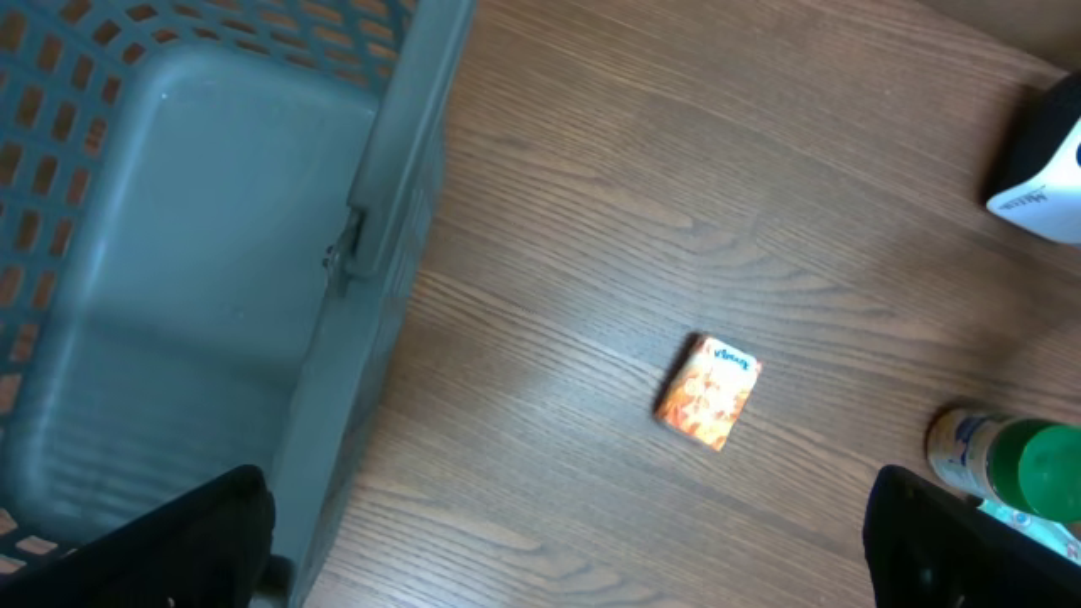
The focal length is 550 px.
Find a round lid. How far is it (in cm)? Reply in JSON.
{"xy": [1049, 466], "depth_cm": 36.4}
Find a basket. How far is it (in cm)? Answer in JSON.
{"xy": [223, 124], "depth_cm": 40.7}
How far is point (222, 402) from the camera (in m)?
0.398
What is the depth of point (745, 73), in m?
0.453
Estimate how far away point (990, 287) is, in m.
0.458
